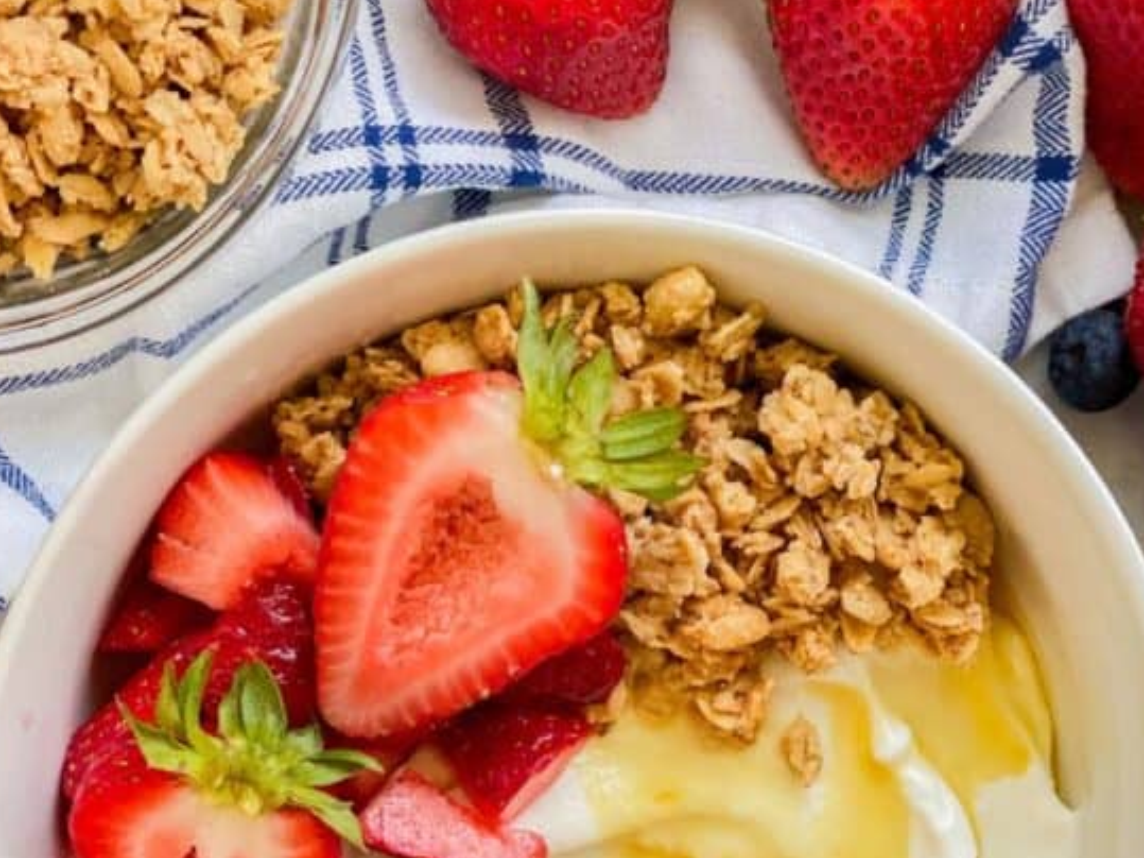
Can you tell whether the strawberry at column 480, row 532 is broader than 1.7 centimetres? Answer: yes
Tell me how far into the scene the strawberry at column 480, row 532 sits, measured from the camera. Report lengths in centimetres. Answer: I'd estimate 41.6 centimetres.
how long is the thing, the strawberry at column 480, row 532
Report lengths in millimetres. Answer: around 55 millimetres
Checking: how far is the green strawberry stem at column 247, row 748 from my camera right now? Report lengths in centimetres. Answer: 41.3 centimetres from the camera.
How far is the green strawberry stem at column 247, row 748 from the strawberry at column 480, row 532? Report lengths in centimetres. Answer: 3.9 centimetres
